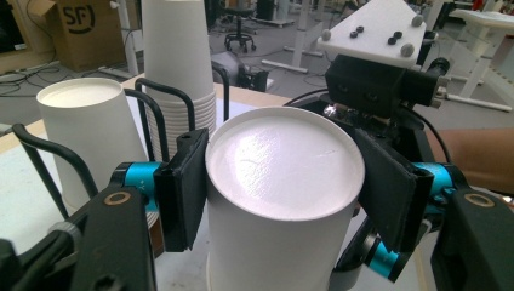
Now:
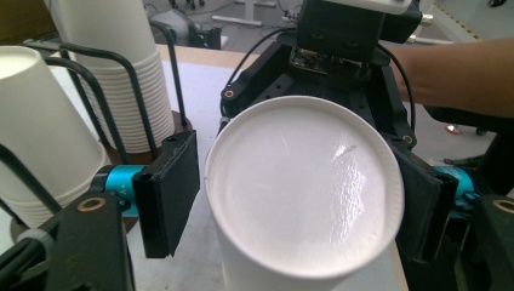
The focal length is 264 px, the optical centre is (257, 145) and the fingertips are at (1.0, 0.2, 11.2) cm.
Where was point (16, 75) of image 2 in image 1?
[102, 103]
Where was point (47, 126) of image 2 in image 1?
[115, 146]
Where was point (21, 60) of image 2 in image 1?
[108, 90]
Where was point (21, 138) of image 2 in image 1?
[92, 153]
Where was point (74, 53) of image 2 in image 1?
[146, 87]
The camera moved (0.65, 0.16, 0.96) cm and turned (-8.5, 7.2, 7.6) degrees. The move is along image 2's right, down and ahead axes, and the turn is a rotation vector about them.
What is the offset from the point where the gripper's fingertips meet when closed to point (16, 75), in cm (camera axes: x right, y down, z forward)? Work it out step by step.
Same point in image 1: (102, 103)
Lens distortion: small
Without the rotation = (102, 103) rotated by (8.5, -7.2, -7.6) degrees = (40, 82)
Shift in x = 40 - 16 = 24 px
Pixels from centre = 40 - 257 = -217 px
Depth = (focal length * move right - pixels from centre * move ahead) / shift = (264 * 0.65 - (-217) * 0.96) / 24 = (171.6 - (-208.32)) / 24 = 379.92 / 24 = 15.8 cm
Right of the camera: about -14.6 cm
Down from the camera: about -4.2 cm
Offset = (right, down, depth) - fingertips = (-14.6, -4.2, 15.8) - (1.0, 0.2, 11.2) = (-15.6, -4.4, 4.6) cm
Between the fingers? no
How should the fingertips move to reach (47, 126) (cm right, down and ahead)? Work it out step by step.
Same point in image 1: (115, 146)
Lens distortion: small
Without the rotation = (115, 146) rotated by (8.5, -7.2, -7.6) degrees = (67, 128)
Shift in x = 67 - 47 = 20 px
Pixels from centre = 67 - 257 = -190 px
Depth = (focal length * move right - pixels from centre * move ahead) / shift = (264 * 0.65 - (-190) * 0.96) / 20 = (171.6 - (-182.4)) / 20 = 354 / 20 = 17.7 cm
Right of the camera = (x - centre x) * depth / focal length = (47 - 257) * 17.7 / 264 = -14.1 cm
Down from the camera = (y - centre y) * depth / focal length = (126 - 145) * 17.7 / 264 = -1.3 cm
Offset = (right, down, depth) - fingertips = (-14.1, -1.3, 17.7) - (1.0, 0.2, 11.2) = (-15.1, -1.5, 6.5) cm
Between the fingers? no
